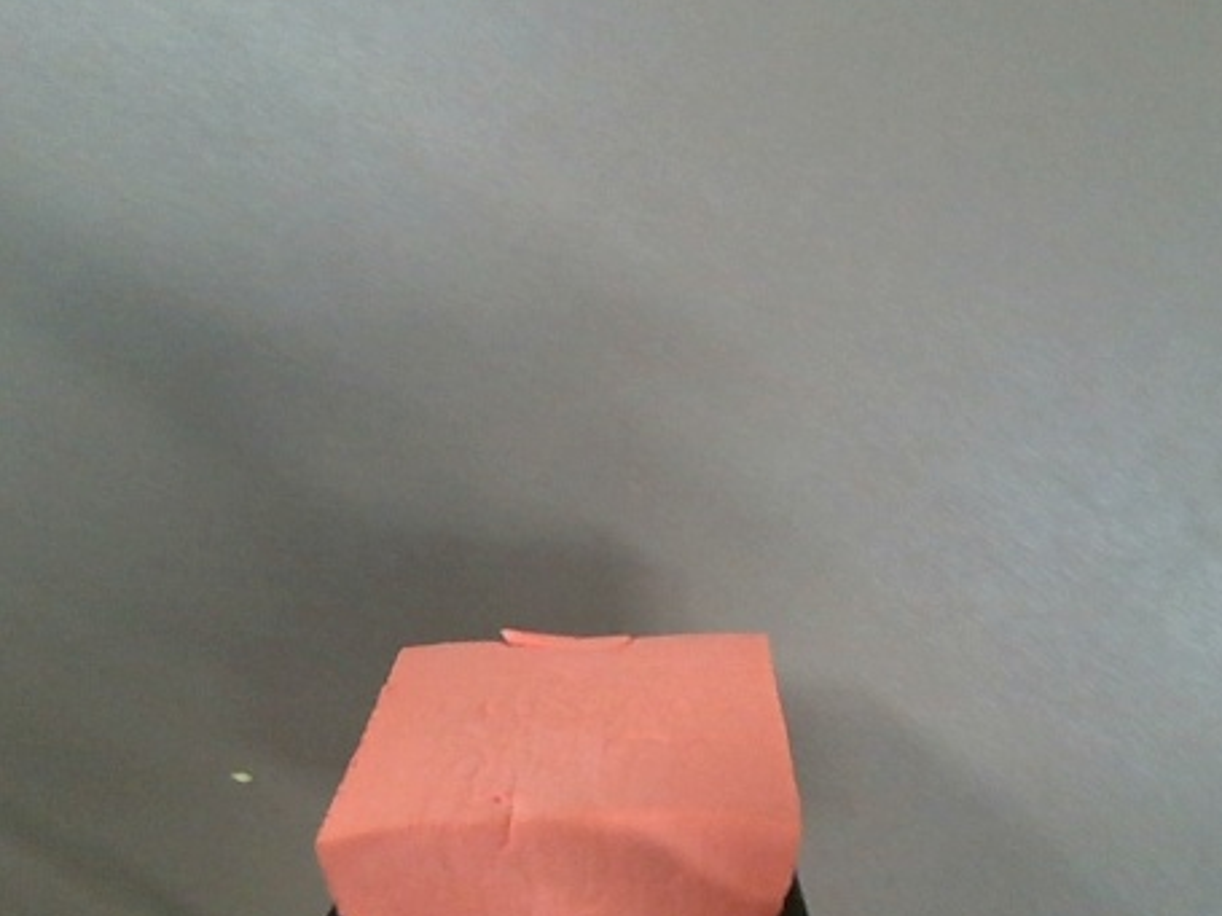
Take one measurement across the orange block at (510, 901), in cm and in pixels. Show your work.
Physical span ≈ 5.6 cm
Edge pixels: (337, 901), (780, 901)
Span in the image = 780 − 337 = 443 px
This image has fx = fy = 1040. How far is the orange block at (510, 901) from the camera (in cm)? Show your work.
Depth = focal length × physical span / span in the image = 1040 × 5.6 / 443 = 13.1 cm
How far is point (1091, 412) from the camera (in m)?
0.214
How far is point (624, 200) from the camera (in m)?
0.220
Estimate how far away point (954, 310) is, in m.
0.216
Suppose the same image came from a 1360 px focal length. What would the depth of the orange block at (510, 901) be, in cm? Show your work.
Depth = focal length × physical span / span in the image = 1360 × 5.6 / 443 = 17.2 cm
